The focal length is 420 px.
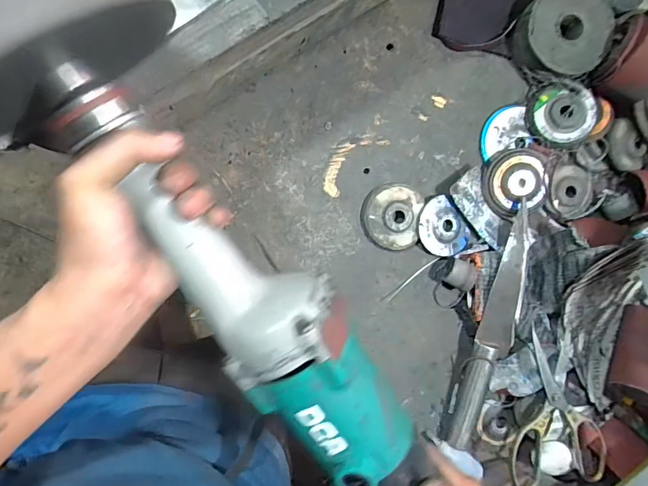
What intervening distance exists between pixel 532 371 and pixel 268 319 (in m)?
0.403

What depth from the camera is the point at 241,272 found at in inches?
11.70

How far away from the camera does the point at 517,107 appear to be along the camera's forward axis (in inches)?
21.12

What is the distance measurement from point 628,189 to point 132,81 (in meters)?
0.572

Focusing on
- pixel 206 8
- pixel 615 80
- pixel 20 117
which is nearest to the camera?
pixel 20 117

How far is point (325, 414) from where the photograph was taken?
0.303 meters

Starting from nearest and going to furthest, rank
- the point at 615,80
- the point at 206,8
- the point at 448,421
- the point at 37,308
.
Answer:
1. the point at 37,308
2. the point at 206,8
3. the point at 615,80
4. the point at 448,421

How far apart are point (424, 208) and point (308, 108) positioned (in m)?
0.186

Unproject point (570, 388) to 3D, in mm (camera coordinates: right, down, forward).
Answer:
(313, 185, 538)

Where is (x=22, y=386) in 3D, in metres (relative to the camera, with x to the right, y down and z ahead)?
(-0.165, 0.079, 0.232)

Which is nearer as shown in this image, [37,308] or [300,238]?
[37,308]

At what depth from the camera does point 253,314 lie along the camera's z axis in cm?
28.6

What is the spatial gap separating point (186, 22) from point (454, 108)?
0.333 metres

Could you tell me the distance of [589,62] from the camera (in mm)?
499

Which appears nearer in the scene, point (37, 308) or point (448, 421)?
point (37, 308)

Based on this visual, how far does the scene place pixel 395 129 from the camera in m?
0.523

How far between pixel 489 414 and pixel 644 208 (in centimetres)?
32.3

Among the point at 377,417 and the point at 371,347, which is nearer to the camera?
the point at 377,417

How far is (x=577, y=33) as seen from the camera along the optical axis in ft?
1.630

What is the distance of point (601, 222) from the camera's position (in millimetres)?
540

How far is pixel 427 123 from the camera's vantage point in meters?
0.526

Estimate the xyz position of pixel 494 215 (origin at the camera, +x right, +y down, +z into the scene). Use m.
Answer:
(0.216, -0.034, 0.537)

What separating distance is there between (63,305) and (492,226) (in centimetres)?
47.2
